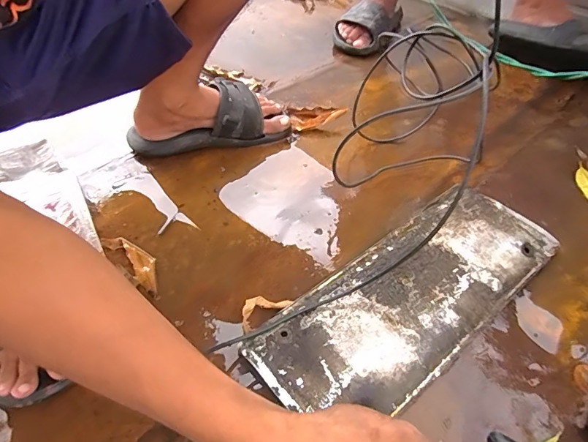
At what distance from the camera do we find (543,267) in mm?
501

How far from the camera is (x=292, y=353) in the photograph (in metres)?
0.417

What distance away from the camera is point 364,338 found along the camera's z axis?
42.5 centimetres

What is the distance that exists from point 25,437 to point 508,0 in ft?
3.725

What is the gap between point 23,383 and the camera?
37.7 cm

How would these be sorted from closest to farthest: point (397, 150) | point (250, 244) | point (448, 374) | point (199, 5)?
point (448, 374), point (199, 5), point (250, 244), point (397, 150)

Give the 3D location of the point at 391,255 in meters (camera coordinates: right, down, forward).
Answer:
(0.123, 0.044, 0.511)

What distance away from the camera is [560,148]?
0.655 metres

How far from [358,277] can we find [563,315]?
233mm

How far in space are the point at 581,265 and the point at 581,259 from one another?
0.033 ft

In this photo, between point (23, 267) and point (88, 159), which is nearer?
point (23, 267)

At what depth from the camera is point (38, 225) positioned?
257mm

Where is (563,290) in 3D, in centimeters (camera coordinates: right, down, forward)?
(31.9, 8.3, 48.1)

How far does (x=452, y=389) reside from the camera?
40.0cm

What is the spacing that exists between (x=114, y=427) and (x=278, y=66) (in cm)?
79.7

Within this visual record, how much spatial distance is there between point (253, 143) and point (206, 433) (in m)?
0.512

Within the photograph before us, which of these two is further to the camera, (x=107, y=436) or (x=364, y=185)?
(x=364, y=185)

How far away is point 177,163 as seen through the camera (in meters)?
0.631

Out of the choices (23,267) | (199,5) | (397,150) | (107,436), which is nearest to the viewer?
(23,267)

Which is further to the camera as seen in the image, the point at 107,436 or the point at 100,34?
the point at 100,34

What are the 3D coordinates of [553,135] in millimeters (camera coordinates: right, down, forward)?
(437, -145, 684)

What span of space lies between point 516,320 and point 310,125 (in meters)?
0.437

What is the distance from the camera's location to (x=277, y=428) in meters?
0.217
